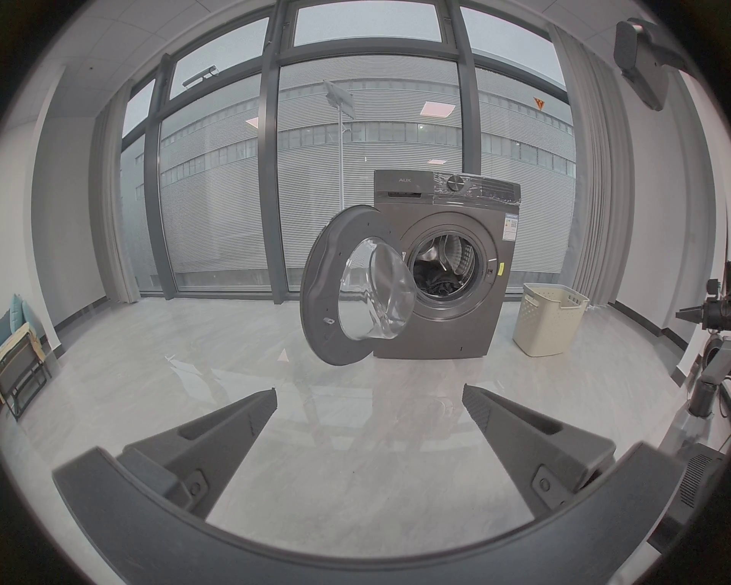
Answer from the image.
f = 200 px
[request] is the surface at (435, 414) nearer to camera compared to the surface at (482, 125)
[a] No
[b] Yes
[reply] b
[request] How far off is the surface at (331, 144) from whoever took this picture?
[a] 436 cm
[b] 122 cm
[c] 825 cm
[d] 230 cm
[reply] b
[request] How much distance separates the camera from the surface at (498, 171)?
[a] 115 cm
[b] 63 cm
[reply] a
[request] How far does the surface at (251, 182) lie from the point of view of this shot?
[a] 130 cm
[b] 477 cm
[c] 68 cm
[d] 249 cm
[reply] a
[request] Quick one: depth of the surface at (343, 353)?
[a] 149 cm
[b] 50 cm
[c] 86 cm
[reply] b
[request] From this vantage point, how far off is the surface at (215, 269)?
[a] 77 cm
[b] 160 cm
[c] 334 cm
[reply] b
[request] Find the real distance, not the image one, between the surface at (343, 353) and the surface at (435, 414).
[a] 87 cm
[b] 45 cm
[reply] b
[request] what's the real distance the surface at (251, 182) to the surface at (482, 125)
[a] 88 cm
[b] 179 cm
[reply] b
